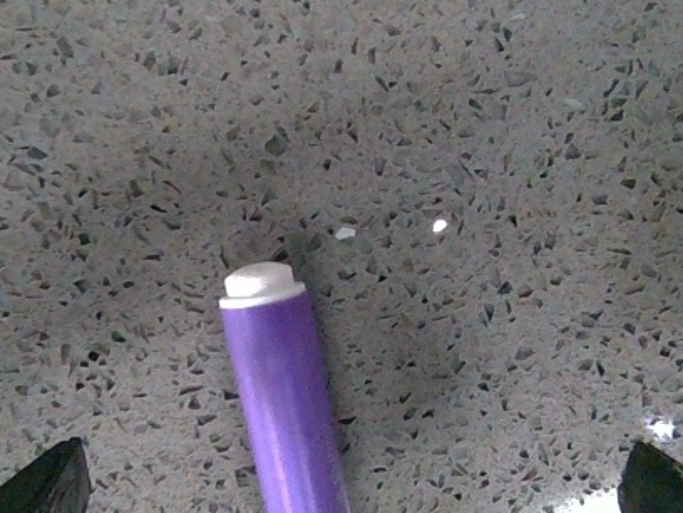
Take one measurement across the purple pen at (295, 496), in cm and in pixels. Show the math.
True span: about 1.5 cm
Endpoints: (265, 504), (344, 486)
Span in pixels = sqrt((344 - 265)^2 + (504 - 486)^2) = 81 px
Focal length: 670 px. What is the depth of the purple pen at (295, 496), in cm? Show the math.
Distance from the camera = focal length * true span / span in pixels = 670 * 1.5 / 81 = 12.4 cm
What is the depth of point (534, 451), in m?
0.132
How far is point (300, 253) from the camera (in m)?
0.124
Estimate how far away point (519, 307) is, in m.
0.128
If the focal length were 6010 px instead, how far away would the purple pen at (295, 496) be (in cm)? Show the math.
Distance from the camera = focal length * true span / span in pixels = 6010 * 1.5 / 81 = 111.3 cm
